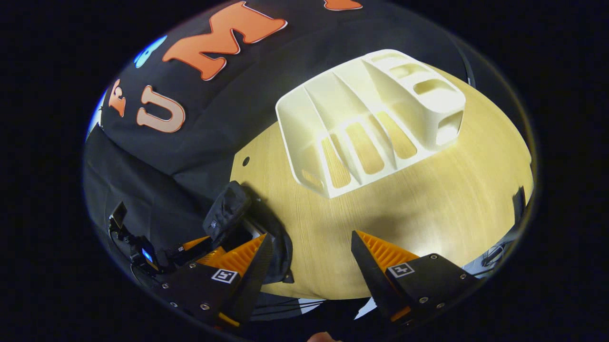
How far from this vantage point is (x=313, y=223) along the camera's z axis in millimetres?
328

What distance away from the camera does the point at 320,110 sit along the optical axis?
13.35 inches

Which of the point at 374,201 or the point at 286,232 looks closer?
the point at 374,201

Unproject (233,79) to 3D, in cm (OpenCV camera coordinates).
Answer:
(-24.1, -36.7, 37.1)

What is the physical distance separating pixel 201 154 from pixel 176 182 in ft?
1.205

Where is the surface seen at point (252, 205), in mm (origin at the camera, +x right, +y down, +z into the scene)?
(-160, 104, 432)

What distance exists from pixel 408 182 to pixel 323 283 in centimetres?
29.1

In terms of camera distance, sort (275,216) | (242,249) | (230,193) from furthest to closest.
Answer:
(230,193), (275,216), (242,249)

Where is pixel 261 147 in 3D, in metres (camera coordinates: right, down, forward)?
(-0.186, -0.134, 0.624)

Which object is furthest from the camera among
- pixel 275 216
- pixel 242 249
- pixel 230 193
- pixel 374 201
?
pixel 230 193

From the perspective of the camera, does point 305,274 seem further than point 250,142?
No

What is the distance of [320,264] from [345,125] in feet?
1.287

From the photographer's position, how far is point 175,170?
726mm

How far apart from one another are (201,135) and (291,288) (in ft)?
2.483

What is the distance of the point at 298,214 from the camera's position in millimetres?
365

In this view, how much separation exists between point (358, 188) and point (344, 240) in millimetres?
122

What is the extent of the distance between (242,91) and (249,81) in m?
0.053

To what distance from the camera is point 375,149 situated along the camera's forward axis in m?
0.308

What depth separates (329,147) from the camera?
0.386 metres

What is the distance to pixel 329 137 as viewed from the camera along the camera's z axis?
1.274ft

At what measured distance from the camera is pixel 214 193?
0.908 meters

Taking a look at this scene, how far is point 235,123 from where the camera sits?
0.577m
